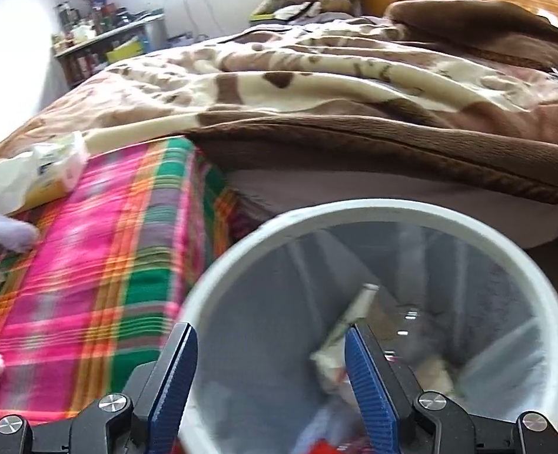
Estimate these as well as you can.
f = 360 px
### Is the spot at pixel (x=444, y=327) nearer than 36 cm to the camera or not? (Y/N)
Y

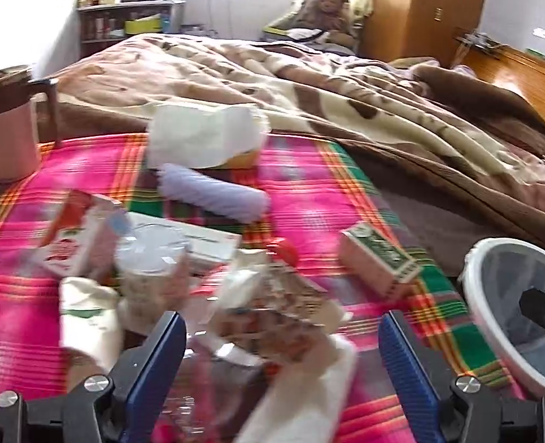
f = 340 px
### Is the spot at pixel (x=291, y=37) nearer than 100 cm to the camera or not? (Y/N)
N

